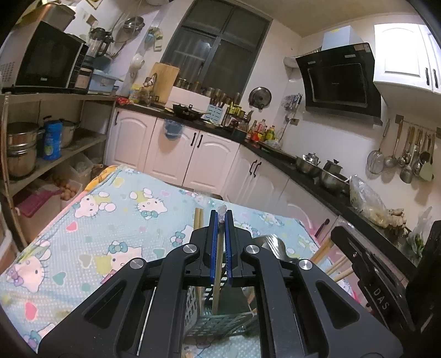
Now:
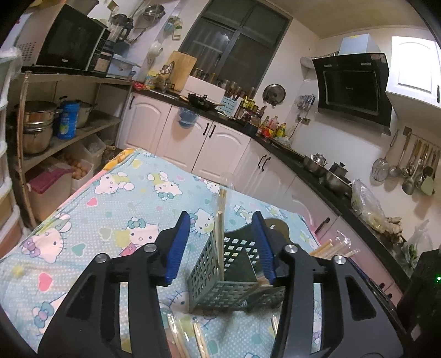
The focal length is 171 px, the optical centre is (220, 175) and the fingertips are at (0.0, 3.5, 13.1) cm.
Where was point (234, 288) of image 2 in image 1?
[224, 320]
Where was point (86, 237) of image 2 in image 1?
[66, 265]
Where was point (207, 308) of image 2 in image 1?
[200, 337]
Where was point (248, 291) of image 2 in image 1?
[242, 320]
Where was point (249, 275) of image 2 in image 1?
[241, 303]
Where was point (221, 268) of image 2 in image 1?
[199, 305]
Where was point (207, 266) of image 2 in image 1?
[190, 296]
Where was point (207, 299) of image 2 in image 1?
[196, 330]
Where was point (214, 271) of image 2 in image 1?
[195, 306]
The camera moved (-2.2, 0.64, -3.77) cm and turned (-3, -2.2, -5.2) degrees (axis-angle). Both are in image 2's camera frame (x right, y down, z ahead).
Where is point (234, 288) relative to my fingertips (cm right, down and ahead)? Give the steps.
In image 1: (224, 320)
Lens distortion: too large to triangulate
Estimated depth ≈ 17.6 cm
Right of the camera ≈ 1.8 cm
Down from the camera ≈ 13.9 cm
Offset = (right, down, depth) - fingertips = (1.8, 13.9, 17.6) - (0.0, 3.5, 13.1) = (1.8, 10.4, 4.5) cm
Is that point where the fingertips would close? no
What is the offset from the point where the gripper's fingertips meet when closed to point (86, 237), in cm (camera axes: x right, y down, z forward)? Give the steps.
In image 1: (66, 265)
Lens distortion: too large to triangulate
Estimated depth ≈ 21.1 cm
Right of the camera ≈ -23.1 cm
Down from the camera ≈ 10.7 cm
Offset = (right, down, depth) - fingertips = (-23.1, 10.7, 21.1) - (0.0, 3.5, 13.1) = (-23.1, 7.2, 8.0) cm
Is that point where the fingertips would close? no
